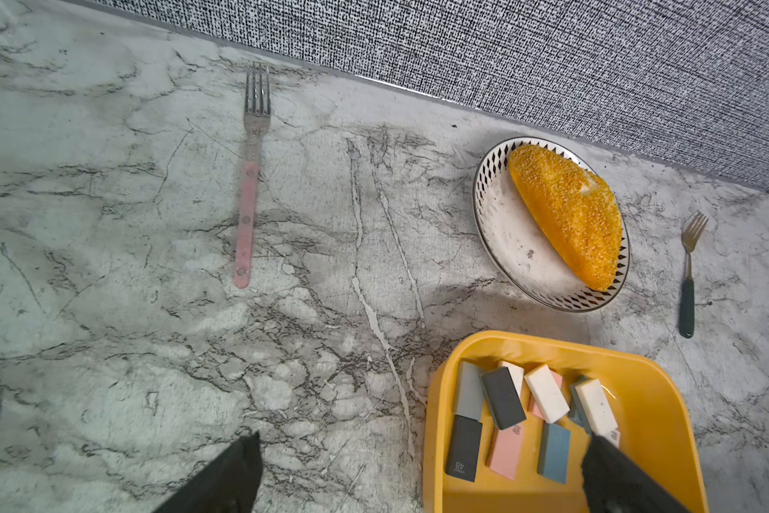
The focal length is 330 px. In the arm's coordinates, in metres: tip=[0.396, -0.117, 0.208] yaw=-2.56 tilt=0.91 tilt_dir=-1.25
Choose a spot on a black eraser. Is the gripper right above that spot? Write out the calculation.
Black eraser: at (501, 395)
Where the gripper would land: (337, 427)
Offset right in the picture ~ 0.132 m
Offset up in the picture ~ 0.024 m
Picture right, in the arm's axes = (cos(yaw), sin(yaw)) = (cos(-2.56), sin(-2.56)) = (-0.836, -0.549)
Picture up, in the arm's axes = (-sin(yaw), cos(yaw)) = (0.549, -0.836)
Move = offset right * picture right + offset up * picture up = 0.132 * (-0.836, -0.549) + 0.024 * (0.549, -0.836) = (-0.097, -0.093) m
Goal = tip + move = (0.396, -0.117) + (-0.097, -0.093) = (0.299, -0.210) m
Length of the move = sqrt((-0.097)**2 + (-0.093)**2) = 0.134 m
Lined up (within 0.02 m)? 0.134 >= 0.02, so no
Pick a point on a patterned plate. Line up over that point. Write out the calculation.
Patterned plate: at (524, 255)
Where the gripper would land: (337, 427)
Offset right in the picture ~ 0.189 m
Offset up in the picture ~ 0.162 m
Picture right, in the arm's axes = (cos(yaw), sin(yaw)) = (cos(-2.56), sin(-2.56)) = (-0.836, -0.549)
Picture up, in the arm's axes = (-sin(yaw), cos(yaw)) = (0.549, -0.836)
Move = offset right * picture right + offset up * picture up = 0.189 * (-0.836, -0.549) + 0.162 * (0.549, -0.836) = (-0.069, -0.239) m
Goal = tip + move = (0.396, -0.117) + (-0.069, -0.239) = (0.327, -0.356) m
Length of the move = sqrt((-0.069)**2 + (-0.239)**2) = 0.249 m
Lined up to begin with (within 0.02 m)? 0.249 >= 0.02, so no
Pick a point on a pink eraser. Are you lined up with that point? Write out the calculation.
Pink eraser: at (508, 438)
Where the gripper would land: (337, 427)
Offset right in the picture ~ 0.148 m
Offset up in the picture ~ -0.008 m
Picture right, in the arm's axes = (cos(yaw), sin(yaw)) = (cos(-2.56), sin(-2.56)) = (-0.836, -0.549)
Picture up, in the arm's axes = (-sin(yaw), cos(yaw)) = (0.549, -0.836)
Move = offset right * picture right + offset up * picture up = 0.148 * (-0.836, -0.549) + (-0.008) * (0.549, -0.836) = (-0.128, -0.075) m
Goal = tip + move = (0.396, -0.117) + (-0.128, -0.075) = (0.268, -0.192) m
Length of the move = sqrt((-0.128)**2 + (-0.075)**2) = 0.148 m
Lined up (within 0.02 m)? 0.148 >= 0.02, so no
